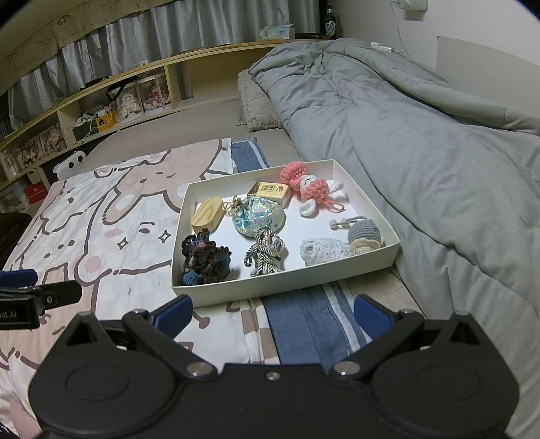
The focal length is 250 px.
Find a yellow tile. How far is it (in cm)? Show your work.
Pixel: (269, 191)
Edge pixels: (253, 184), (290, 199)
Span in pixels = √((290 − 253)² + (199 − 184)²) = 40 px
Physical span ≈ 8.1 cm
Distance = focal length × physical span / span in pixels = 250 × 8.1 / 40 = 50.6 cm
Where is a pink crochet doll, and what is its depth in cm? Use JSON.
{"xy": [309, 189], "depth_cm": 44.4}
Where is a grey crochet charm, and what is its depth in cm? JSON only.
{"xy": [365, 233], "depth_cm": 34.3}
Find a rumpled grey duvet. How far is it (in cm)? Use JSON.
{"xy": [422, 135], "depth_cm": 37.9}
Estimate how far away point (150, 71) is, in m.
0.98
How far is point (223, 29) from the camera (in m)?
1.07
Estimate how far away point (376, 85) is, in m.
0.64
